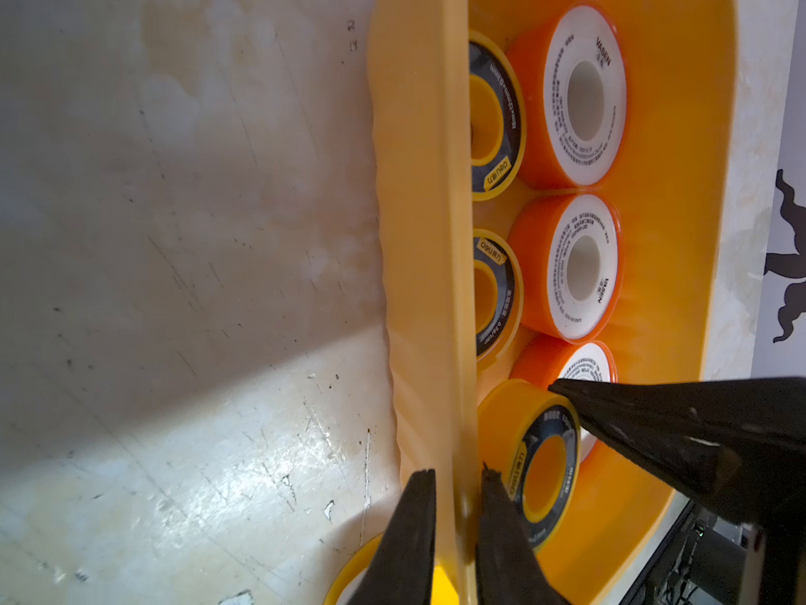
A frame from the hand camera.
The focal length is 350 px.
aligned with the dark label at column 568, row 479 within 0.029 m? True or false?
False.
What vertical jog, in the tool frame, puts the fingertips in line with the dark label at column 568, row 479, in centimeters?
Down: 3.5 cm.
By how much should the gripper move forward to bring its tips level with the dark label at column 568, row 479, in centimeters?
3.0 cm.
